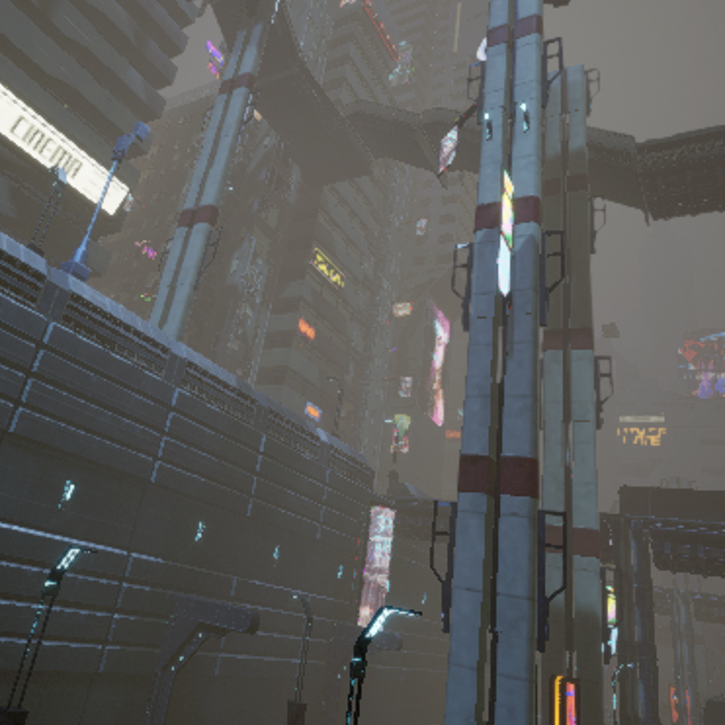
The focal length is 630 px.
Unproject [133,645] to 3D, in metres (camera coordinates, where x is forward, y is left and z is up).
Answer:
(21.81, 7.93, -9.57)

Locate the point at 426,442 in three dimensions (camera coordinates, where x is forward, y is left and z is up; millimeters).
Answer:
(74862, -6968, -8778)

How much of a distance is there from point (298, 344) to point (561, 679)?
107ft

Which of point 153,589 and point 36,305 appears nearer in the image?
point 36,305

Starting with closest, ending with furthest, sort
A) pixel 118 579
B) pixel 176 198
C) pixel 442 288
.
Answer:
pixel 118 579 < pixel 176 198 < pixel 442 288

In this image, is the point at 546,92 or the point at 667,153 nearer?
the point at 546,92

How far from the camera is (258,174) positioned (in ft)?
159

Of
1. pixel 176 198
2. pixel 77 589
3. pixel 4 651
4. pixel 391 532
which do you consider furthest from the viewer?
pixel 176 198

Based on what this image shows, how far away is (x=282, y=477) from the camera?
2964cm

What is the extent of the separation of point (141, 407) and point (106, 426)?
1.67 meters

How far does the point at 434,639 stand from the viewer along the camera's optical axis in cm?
4469

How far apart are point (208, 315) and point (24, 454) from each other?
26.5m

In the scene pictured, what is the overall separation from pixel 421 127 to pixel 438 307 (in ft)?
131

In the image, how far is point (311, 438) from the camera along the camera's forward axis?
33215 millimetres

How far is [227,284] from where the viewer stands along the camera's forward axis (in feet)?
148

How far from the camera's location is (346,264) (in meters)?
56.5

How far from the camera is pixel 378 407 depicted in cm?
6750

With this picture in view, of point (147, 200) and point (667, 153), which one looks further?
point (147, 200)

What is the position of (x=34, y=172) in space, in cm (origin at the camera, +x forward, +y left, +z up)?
(3061, 1749, 1010)

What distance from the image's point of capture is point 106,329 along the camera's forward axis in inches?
844

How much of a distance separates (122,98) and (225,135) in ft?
36.5

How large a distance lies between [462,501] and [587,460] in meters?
11.6

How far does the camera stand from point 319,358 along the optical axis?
5217 centimetres
